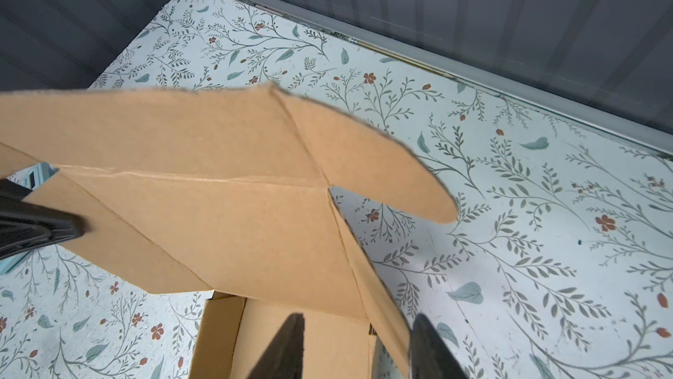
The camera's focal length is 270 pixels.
Input: In tool terms, how much left/right and up/down until the tool tip points at the lid at <234, 222>?
Output: Left 6.6 centimetres, up 0.4 centimetres
Input: In the approach direction, what's the distance between the fingertips and the lid at <234, 222>?
Output: 5.4 centimetres
